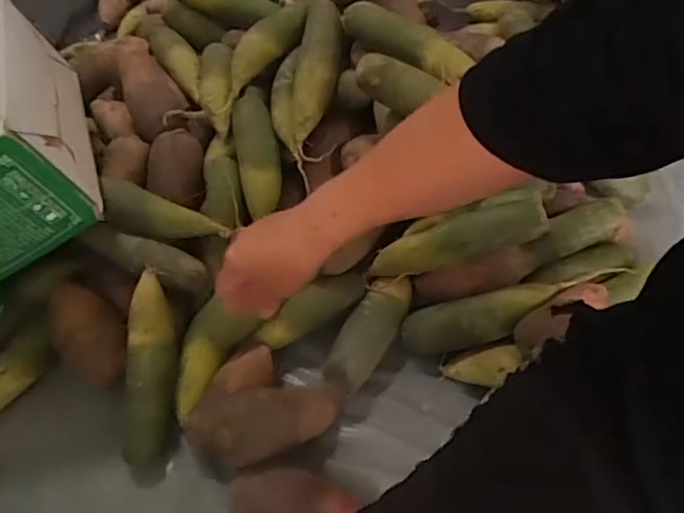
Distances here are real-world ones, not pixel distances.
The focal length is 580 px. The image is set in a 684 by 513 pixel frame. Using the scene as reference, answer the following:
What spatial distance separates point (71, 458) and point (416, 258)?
0.476 meters

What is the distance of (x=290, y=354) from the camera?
29.37 inches

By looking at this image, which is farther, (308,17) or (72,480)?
(308,17)

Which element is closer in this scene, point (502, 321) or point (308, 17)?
point (502, 321)

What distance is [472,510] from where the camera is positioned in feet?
1.011

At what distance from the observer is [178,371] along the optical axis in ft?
2.273

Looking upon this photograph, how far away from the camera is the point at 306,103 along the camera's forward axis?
2.471 ft

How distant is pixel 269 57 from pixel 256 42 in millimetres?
31

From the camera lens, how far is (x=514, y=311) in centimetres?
70.1

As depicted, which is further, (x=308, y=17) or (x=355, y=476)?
(x=308, y=17)

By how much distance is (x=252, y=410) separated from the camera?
1.983ft

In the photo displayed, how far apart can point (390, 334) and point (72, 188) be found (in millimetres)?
401

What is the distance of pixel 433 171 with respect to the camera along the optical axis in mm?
397

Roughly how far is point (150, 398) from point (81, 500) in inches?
5.83

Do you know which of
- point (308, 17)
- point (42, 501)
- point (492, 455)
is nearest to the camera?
point (492, 455)

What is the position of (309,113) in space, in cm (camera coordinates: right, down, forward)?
(-4.2, -18.6, 75.9)

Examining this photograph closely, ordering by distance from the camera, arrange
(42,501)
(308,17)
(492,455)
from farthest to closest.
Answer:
(308,17)
(42,501)
(492,455)

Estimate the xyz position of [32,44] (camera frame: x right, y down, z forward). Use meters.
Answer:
(-0.404, -0.277, 0.761)

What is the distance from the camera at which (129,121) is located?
882mm

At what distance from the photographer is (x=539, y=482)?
0.317 m

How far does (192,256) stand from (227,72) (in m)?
0.287

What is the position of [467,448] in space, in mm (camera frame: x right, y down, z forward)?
(75, 114, 346)

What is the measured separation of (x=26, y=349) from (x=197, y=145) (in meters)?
0.351
